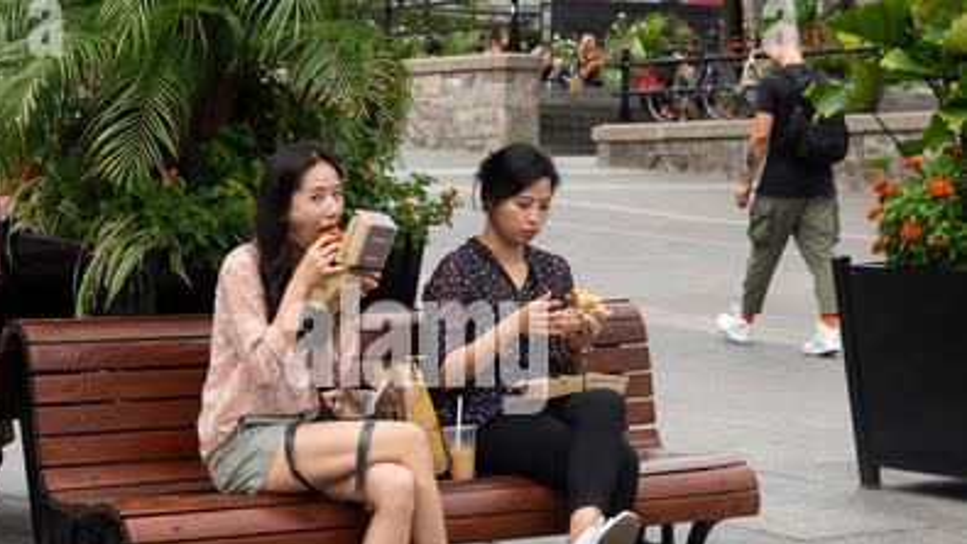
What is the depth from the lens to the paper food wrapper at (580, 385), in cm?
841.4
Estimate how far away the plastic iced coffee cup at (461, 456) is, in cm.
845.7
